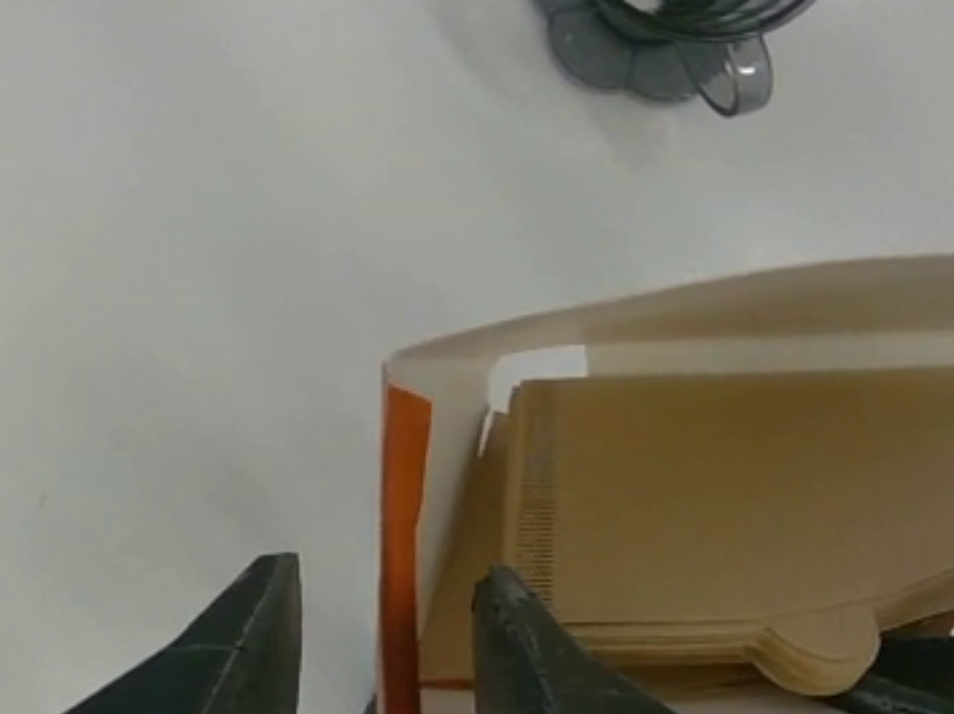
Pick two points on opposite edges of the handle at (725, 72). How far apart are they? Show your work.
Actual size: about 2.4 cm
Edges: (723, 45), (730, 114)
Size in the image = sqrt((730 - 723)^2 + (114 - 45)^2) = 69 px
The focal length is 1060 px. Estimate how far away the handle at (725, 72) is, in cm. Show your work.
Depth = focal length * actual size / size in the image = 1060 * 2.4 / 69 = 36.9 cm
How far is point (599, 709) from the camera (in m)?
0.091
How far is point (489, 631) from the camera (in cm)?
11.8
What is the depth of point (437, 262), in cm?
42.7
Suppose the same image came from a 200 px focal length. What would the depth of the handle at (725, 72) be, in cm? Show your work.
Depth = focal length * actual size / size in the image = 200 * 2.4 / 69 = 7.0 cm
